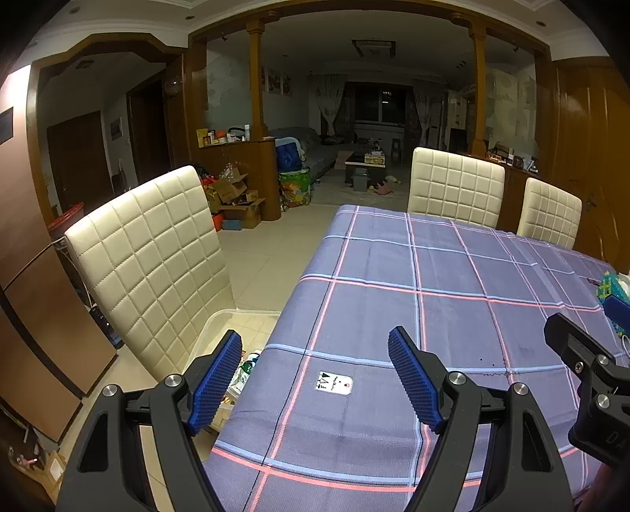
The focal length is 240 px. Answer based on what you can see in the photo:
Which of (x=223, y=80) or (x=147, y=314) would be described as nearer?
(x=147, y=314)

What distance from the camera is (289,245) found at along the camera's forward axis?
2103mm

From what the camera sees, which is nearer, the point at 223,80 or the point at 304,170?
the point at 223,80

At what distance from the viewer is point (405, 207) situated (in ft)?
9.410

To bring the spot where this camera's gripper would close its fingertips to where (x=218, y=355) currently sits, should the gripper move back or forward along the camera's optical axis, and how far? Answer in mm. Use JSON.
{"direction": "back", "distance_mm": 40}

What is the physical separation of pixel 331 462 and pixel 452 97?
545.3cm

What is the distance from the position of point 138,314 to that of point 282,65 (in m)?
5.068

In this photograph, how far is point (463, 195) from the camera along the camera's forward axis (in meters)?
0.783

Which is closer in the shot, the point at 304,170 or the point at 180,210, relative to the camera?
the point at 180,210

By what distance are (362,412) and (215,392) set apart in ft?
0.729

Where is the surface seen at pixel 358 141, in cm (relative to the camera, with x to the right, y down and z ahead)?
(112.4, -324.9, 560.0)

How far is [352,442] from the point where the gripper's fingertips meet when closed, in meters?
0.180

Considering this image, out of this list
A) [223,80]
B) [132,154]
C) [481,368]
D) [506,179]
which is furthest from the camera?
[132,154]

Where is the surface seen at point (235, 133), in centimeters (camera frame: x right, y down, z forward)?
(-90.4, -151.6, 232.6)

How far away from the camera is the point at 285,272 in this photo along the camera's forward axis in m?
1.784

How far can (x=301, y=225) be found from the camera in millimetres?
2417

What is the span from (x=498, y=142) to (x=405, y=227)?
2336 millimetres

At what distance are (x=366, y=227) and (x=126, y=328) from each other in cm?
63.8

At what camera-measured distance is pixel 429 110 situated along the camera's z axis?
435.3 cm

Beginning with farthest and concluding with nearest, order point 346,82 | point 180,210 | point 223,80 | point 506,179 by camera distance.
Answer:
point 346,82 > point 223,80 > point 506,179 > point 180,210

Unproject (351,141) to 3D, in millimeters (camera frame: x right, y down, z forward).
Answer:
(940, -3260, 5618)

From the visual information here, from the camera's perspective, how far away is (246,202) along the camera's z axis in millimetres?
2309

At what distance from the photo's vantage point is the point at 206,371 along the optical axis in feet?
0.258

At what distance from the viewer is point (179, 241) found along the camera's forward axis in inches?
21.18

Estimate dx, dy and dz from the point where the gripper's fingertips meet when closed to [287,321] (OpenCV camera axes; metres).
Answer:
(-0.043, 0.050, 0.238)

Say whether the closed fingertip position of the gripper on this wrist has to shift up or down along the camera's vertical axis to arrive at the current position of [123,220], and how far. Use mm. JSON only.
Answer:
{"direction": "up", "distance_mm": 133}

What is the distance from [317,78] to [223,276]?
20.198 ft
